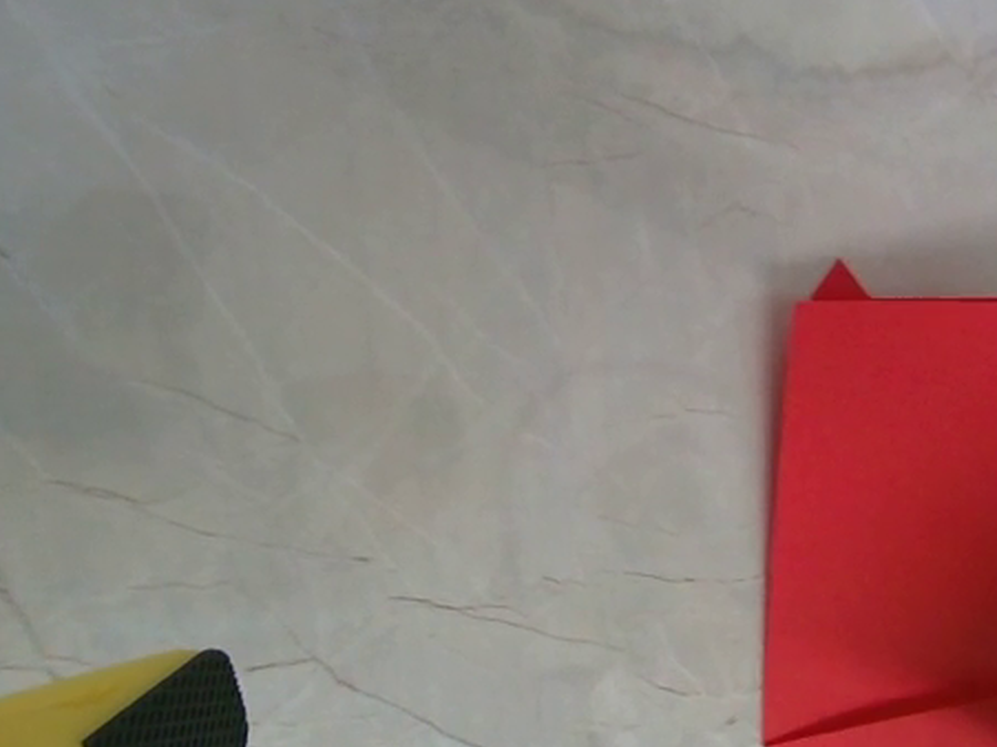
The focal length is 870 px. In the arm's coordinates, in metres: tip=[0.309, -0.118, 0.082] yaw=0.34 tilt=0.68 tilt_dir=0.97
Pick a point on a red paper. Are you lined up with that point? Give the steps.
Red paper: at (953, 427)
Going straight down, the gripper lands at: (424, 549)
Error right in the image ≈ 0.120 m
Error up in the image ≈ 0.013 m
Image right, in the arm's axes = (cos(yaw), sin(yaw)) = (cos(0.34), sin(0.34)) = (0.943, 0.333)
Image up, in the arm's axes = (-sin(yaw), cos(yaw)) = (-0.333, 0.943)
Move = error right × image right + error up × image up = 0.120 × (0.943, 0.333) + 0.013 × (-0.333, 0.943) = (0.109, 0.052) m
Target = tip + move = (0.309, -0.118) + (0.109, 0.052) = (0.418, -0.066) m
Length of the move = √(0.109² + 0.052²) = 0.121 m
Lined up (within 0.02 m)? 0.121 ≥ 0.02, so no
